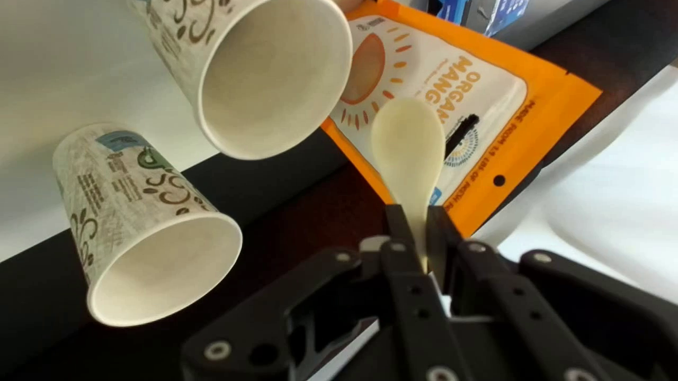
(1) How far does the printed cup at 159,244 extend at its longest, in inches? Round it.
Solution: around 5 in
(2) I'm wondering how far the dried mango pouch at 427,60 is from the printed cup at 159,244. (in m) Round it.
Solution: About 0.23 m.
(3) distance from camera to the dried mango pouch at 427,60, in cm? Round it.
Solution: Depth: 29 cm.
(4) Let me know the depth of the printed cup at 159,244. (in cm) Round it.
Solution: Around 27 cm.
